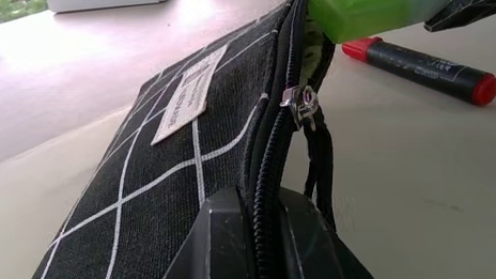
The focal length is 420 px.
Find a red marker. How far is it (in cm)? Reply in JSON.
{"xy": [427, 73], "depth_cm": 25.0}
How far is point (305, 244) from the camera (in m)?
0.070
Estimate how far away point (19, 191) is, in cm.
21.3
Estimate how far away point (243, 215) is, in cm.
7.9
